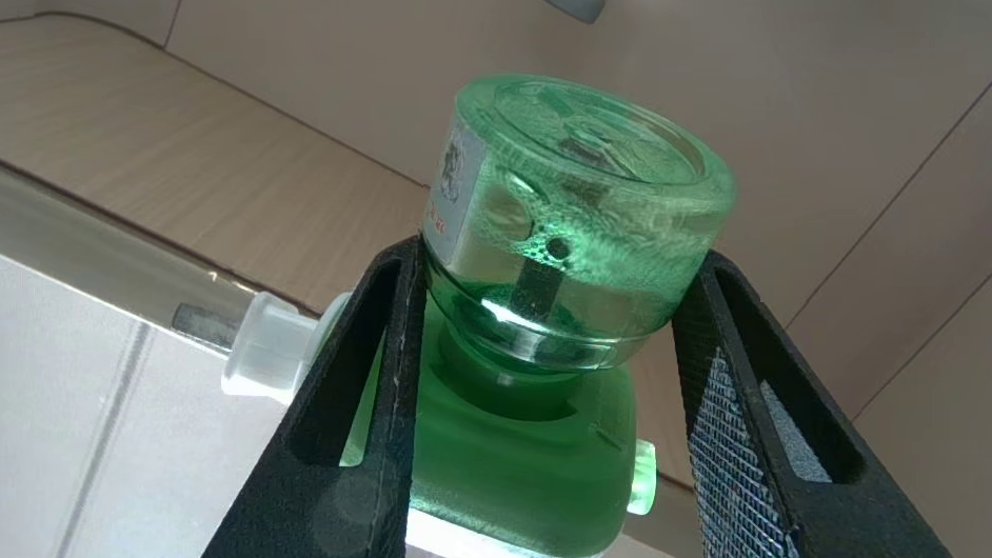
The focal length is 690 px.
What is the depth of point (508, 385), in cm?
11.4
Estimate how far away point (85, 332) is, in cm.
47.5
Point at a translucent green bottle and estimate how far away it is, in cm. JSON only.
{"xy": [581, 196], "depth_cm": 9.2}
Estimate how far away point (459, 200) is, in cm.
10.3
